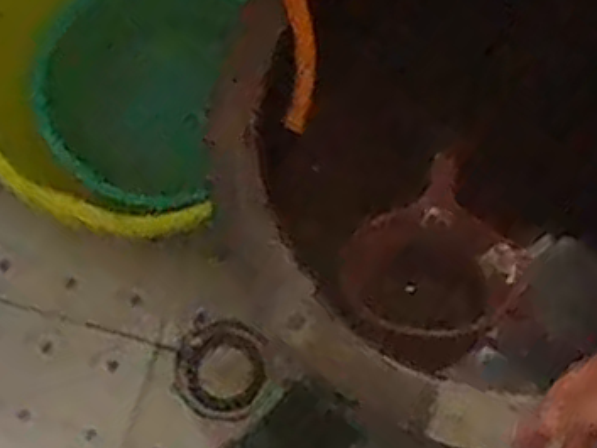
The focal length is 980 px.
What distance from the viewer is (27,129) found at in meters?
1.310

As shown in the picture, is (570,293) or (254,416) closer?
(570,293)

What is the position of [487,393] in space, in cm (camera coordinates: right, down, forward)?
(16.1, 14.3, 82.0)

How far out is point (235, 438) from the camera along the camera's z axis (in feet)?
4.345

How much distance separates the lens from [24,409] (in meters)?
1.338

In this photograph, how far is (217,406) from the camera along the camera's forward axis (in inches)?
52.87

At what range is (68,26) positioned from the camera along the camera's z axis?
1.317 meters

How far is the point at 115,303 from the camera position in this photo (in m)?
1.377

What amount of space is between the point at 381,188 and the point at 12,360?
1.946ft

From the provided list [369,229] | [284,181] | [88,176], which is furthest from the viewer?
[88,176]

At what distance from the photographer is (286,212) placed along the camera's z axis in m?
1.134

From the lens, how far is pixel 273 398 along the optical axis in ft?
4.387

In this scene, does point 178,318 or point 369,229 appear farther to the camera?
point 178,318

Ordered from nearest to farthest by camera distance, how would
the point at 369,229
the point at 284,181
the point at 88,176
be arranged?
the point at 369,229, the point at 284,181, the point at 88,176

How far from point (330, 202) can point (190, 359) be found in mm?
363

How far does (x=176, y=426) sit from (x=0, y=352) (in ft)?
0.877

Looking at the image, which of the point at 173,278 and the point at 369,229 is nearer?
the point at 369,229

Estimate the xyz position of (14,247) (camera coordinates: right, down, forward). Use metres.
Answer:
(-0.406, 0.034, 1.409)

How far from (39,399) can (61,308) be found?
0.128 metres

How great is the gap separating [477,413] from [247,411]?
1.934ft

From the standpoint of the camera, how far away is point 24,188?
1235 mm

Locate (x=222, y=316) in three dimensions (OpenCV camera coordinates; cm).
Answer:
(-10.6, 13.0, 136.0)

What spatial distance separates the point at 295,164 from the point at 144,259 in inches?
14.09
